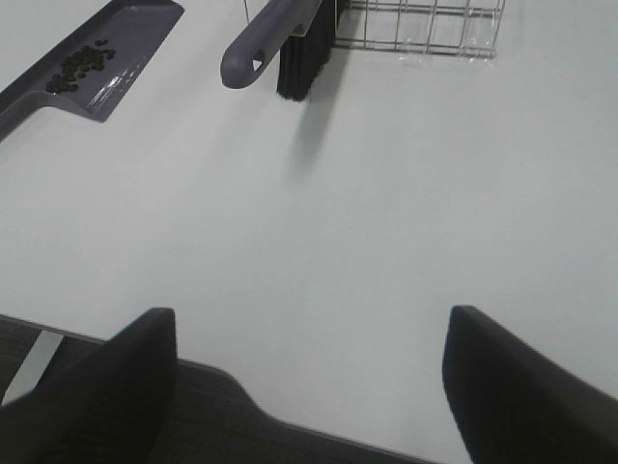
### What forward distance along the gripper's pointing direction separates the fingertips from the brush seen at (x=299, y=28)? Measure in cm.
40 cm

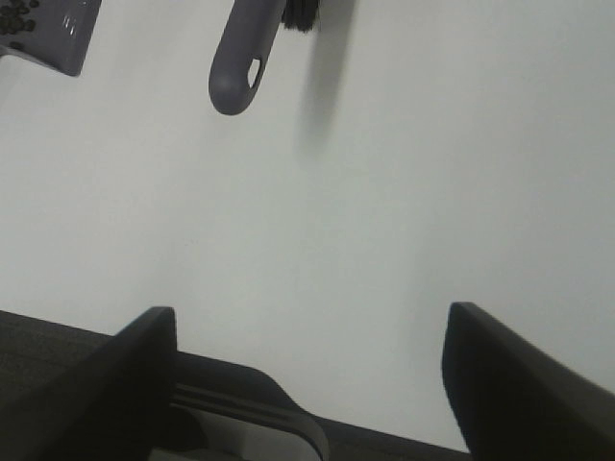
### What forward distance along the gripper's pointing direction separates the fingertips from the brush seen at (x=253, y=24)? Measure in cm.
22 cm

